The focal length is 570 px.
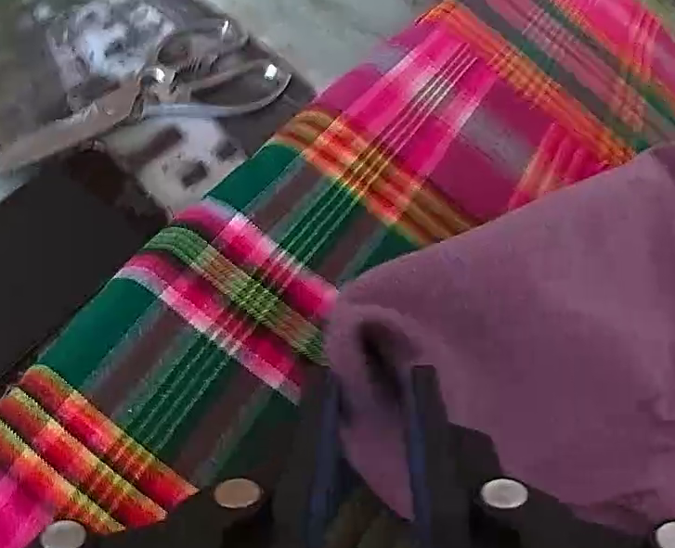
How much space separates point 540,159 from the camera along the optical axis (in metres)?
0.262

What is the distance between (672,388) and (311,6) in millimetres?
416

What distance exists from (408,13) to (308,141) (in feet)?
1.178

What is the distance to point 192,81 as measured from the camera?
1.186 feet

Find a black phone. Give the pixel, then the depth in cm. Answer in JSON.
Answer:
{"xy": [10, 279], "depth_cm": 25.5}

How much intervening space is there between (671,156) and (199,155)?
0.263 m

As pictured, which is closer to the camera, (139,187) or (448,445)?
(448,445)

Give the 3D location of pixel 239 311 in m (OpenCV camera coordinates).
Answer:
(-0.030, 0.012, 0.172)

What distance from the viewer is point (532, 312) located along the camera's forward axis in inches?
6.30

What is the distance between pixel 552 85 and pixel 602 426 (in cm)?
21.5

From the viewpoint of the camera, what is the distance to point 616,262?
0.568 ft

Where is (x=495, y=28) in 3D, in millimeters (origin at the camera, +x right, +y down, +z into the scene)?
(92, -144, 304)

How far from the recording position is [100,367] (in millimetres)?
149

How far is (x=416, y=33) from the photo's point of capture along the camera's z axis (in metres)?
0.272

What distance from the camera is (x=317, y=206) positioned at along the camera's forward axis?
20.0 cm

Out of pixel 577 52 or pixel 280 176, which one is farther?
pixel 577 52

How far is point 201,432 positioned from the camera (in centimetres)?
15.2

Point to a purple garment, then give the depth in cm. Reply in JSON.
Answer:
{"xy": [642, 316], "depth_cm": 16.8}

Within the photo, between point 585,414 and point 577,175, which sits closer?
point 585,414
